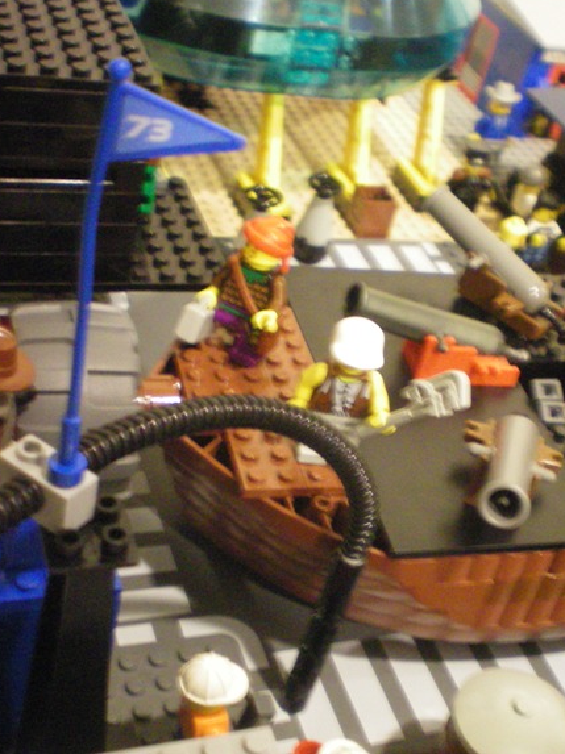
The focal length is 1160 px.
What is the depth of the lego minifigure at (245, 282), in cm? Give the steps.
Endpoints: (259, 215), (232, 364)
Physical size ≈ 4.1 cm
Apparent size = √((259 − 232)² + (364 − 215)²) = 151 px
Distance = focal length × physical size / apparent size = 1160 × 4.1 / 151 = 31.5 cm
